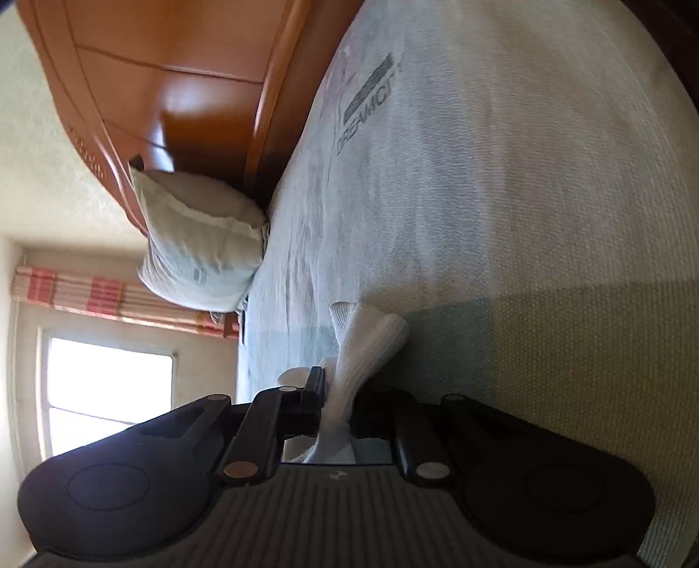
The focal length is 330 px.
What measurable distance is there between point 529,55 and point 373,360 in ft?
0.415

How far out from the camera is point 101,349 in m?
2.235

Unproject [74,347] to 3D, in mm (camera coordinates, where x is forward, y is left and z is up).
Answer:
(2145, 2322, -407)

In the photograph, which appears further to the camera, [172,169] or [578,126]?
[172,169]

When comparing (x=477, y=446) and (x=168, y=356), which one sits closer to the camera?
(x=477, y=446)

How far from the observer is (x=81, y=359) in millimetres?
2158

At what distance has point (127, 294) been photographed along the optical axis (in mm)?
2170

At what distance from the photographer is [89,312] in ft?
6.684

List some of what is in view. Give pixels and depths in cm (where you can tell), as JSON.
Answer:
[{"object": "bright window", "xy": [104, 393]}, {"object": "headboard", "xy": [174, 88], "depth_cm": 39.7}]

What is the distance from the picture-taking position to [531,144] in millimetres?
82

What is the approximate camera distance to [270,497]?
1.97 inches

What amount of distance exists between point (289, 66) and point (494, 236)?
1.305ft

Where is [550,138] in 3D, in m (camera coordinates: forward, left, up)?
(0.075, -0.065, 0.050)

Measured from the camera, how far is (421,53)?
0.461 ft

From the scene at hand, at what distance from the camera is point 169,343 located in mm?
2390

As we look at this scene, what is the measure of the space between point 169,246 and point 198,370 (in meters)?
2.019

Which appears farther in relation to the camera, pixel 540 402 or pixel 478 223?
pixel 478 223
